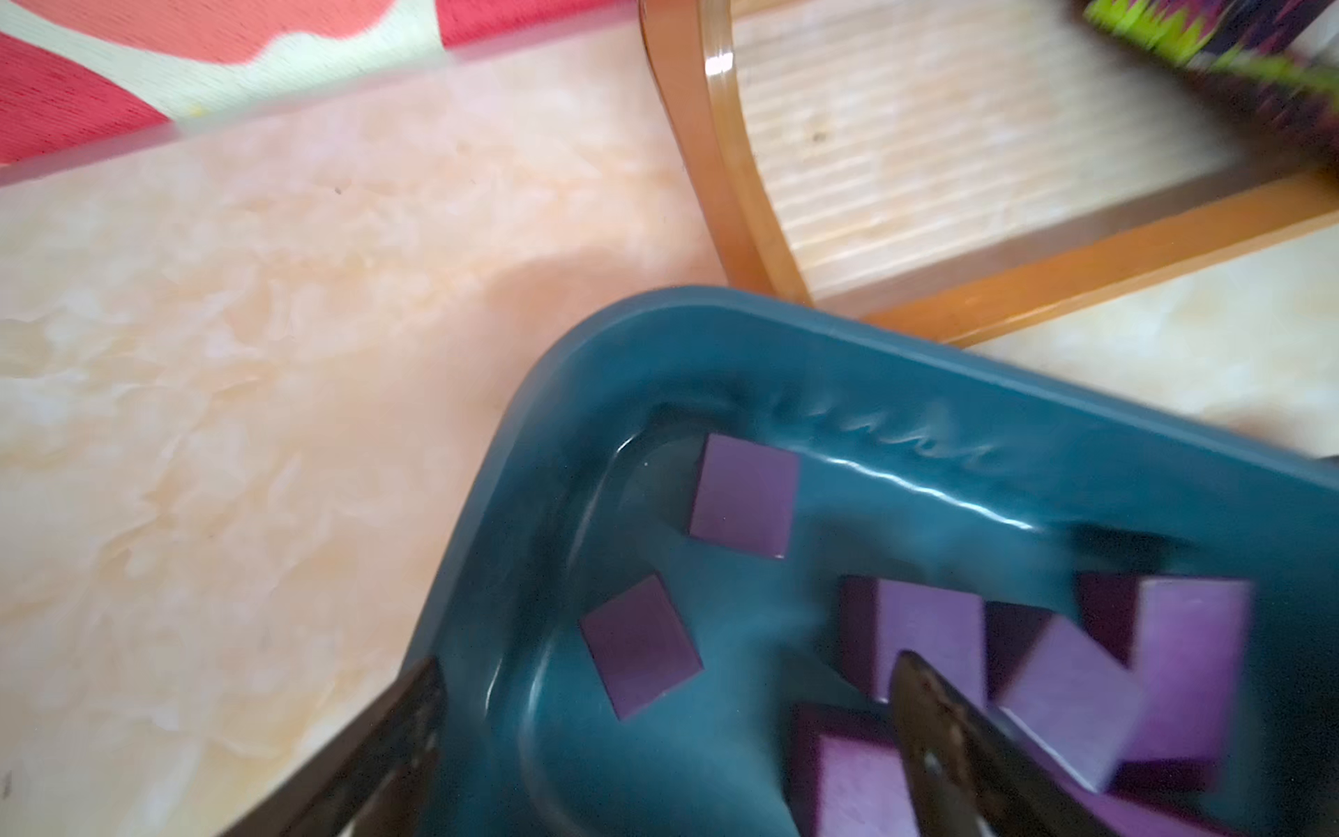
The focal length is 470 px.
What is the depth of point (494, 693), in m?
0.141
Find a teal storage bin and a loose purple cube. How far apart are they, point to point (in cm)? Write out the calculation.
Teal storage bin: pixel (551, 450), depth ≈ 13.4 cm
Loose purple cube: pixel (641, 644), depth ≈ 14.5 cm
Offset in the image plane ≈ 6.2 cm
Depth offset = 14.5 - 13.4 = 1.1 cm
Total distance = sqrt(offset in the image plane^2 + depth offset^2) = sqrt(6.2^2 + 1.1^2) = 6.3 cm
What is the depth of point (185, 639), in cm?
16.5
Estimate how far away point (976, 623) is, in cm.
13.1
